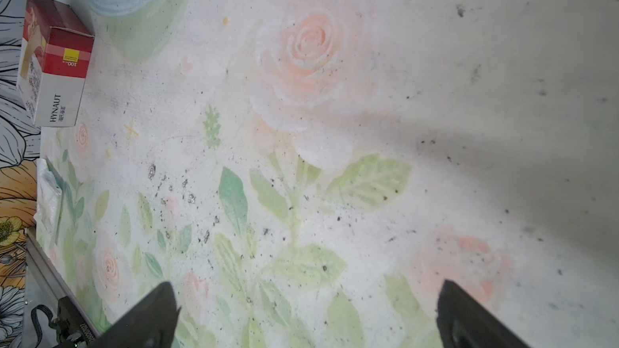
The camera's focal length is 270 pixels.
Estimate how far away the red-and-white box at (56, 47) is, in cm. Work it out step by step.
Physical size ≈ 16.0 cm
Edges: (47, 126), (62, 3)
Size in pixels = √((62 - 47)² + (126 - 3)²) = 124 px
Depth = focal length · physical size / size in pixels = 270 · 16.0 / 124 = 34.8 cm
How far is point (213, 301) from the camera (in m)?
0.24
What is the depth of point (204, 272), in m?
0.24
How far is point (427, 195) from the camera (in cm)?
14.2
